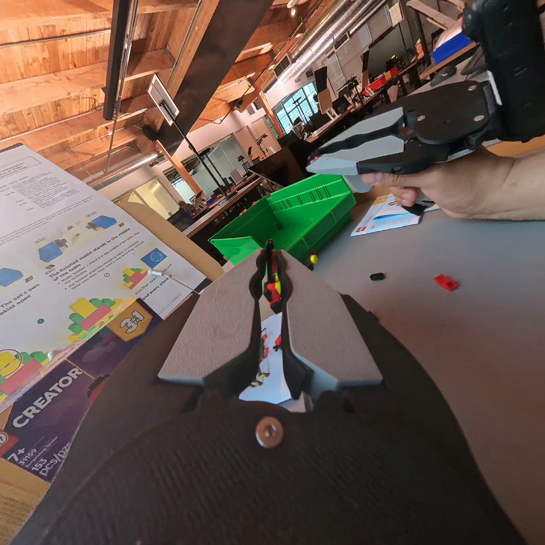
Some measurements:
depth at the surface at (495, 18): 131 millimetres
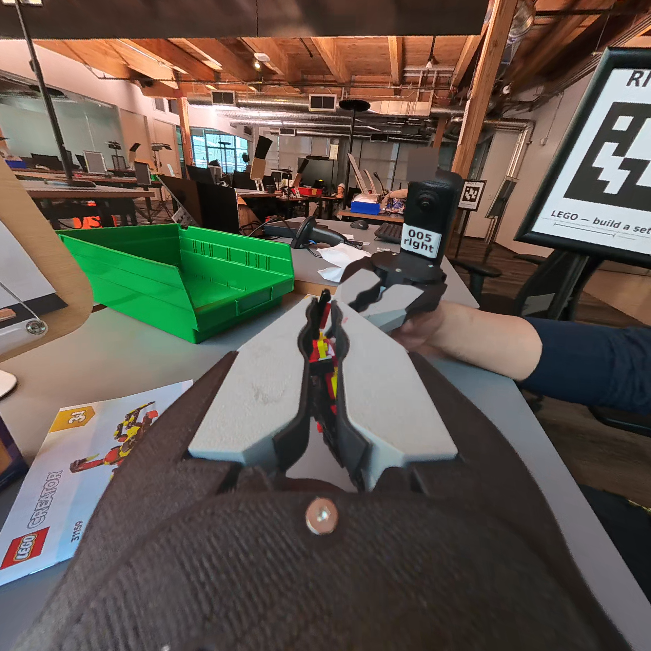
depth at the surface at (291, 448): 72 millimetres
